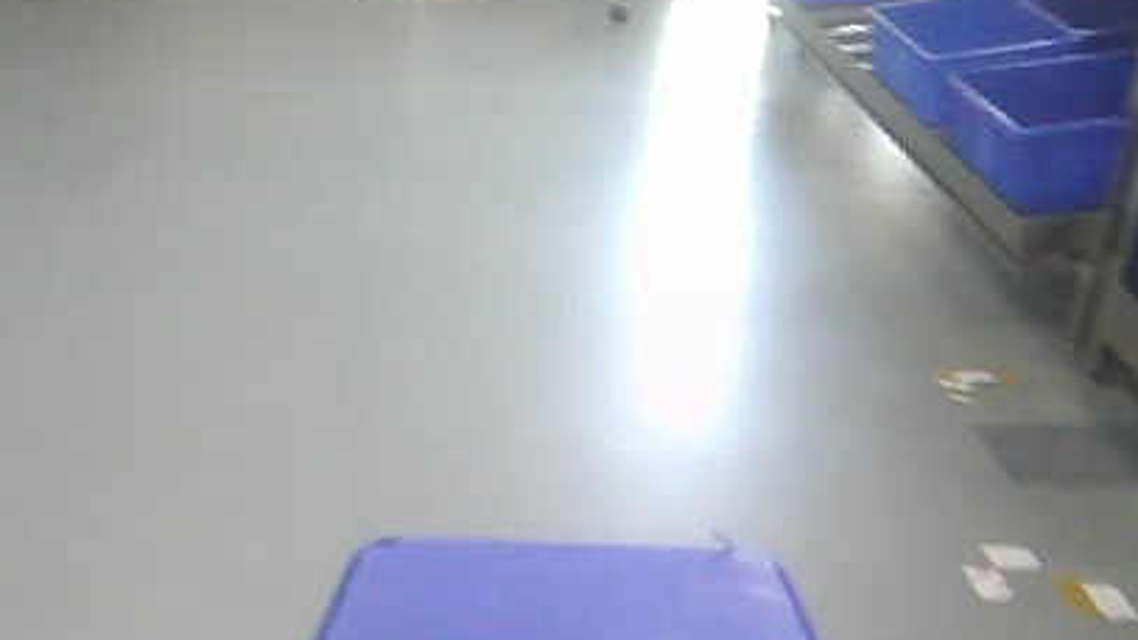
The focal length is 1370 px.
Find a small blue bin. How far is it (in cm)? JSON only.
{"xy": [971, 23], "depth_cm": 298.5}
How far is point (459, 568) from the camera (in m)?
0.11
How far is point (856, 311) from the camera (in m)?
2.50
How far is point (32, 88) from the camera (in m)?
3.23
